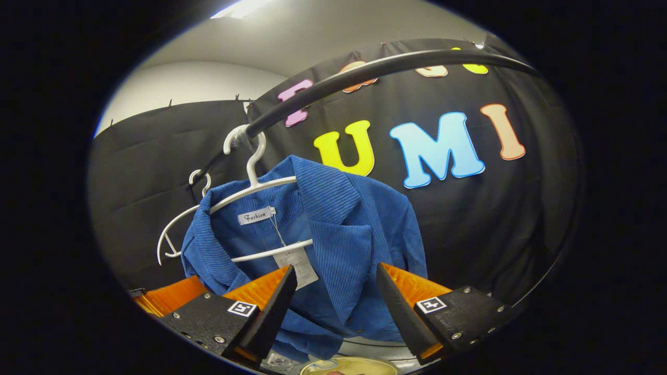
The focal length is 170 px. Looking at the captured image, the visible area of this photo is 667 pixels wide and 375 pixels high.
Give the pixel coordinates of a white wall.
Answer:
[182,83]

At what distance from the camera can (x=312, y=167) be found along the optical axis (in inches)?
7.86

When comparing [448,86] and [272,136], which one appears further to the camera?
[272,136]

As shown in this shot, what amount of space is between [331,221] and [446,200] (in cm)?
58.6

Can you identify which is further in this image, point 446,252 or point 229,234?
point 446,252

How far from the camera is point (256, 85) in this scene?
5.595ft

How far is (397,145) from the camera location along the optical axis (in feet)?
2.12

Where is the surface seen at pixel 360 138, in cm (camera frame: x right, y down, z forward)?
(11.9, -28.0, 73.0)

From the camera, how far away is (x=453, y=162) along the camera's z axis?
1.757ft

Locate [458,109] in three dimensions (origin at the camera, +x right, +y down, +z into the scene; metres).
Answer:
(0.521, -0.394, 0.476)

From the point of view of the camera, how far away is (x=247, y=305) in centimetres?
6.5

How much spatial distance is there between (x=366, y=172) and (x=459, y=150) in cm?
43.2

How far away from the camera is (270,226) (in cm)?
22.0

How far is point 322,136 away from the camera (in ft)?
2.71

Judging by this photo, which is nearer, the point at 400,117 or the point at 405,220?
the point at 405,220

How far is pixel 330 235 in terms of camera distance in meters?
0.20

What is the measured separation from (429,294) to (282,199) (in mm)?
207

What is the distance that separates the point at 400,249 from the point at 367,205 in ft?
0.40
